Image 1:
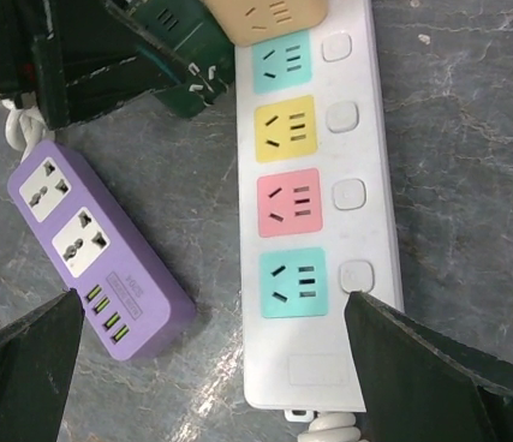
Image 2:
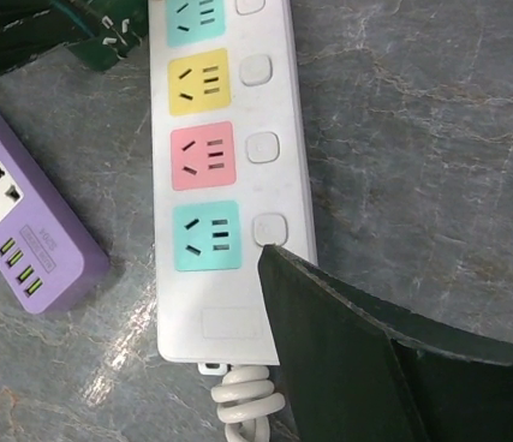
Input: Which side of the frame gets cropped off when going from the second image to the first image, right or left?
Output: right
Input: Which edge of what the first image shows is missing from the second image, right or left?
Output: left
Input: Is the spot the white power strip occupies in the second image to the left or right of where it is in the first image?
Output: left
